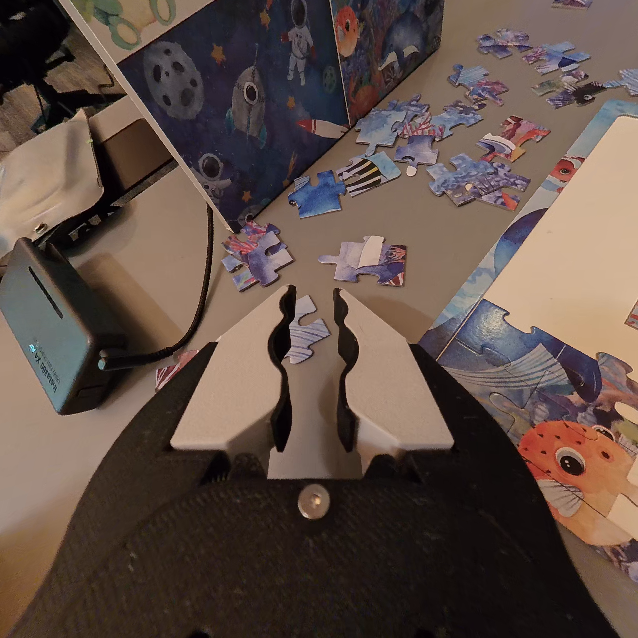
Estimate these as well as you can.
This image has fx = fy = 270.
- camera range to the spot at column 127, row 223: 24.4 centimetres
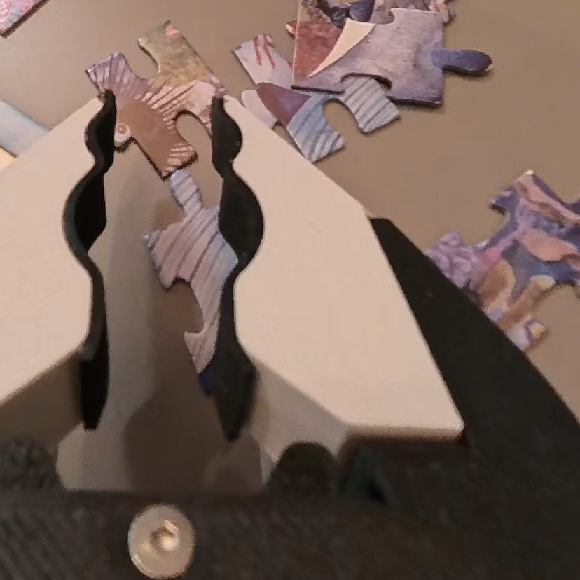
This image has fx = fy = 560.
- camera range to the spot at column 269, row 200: 9.8 centimetres
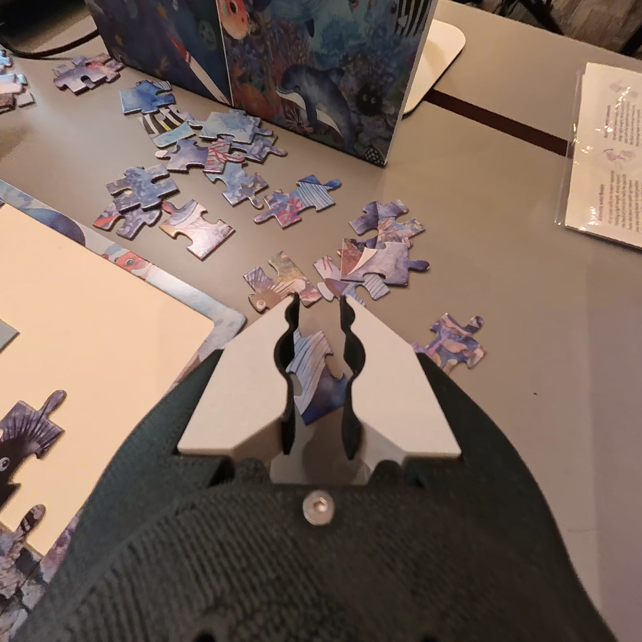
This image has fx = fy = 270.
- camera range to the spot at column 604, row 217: 20.3 centimetres
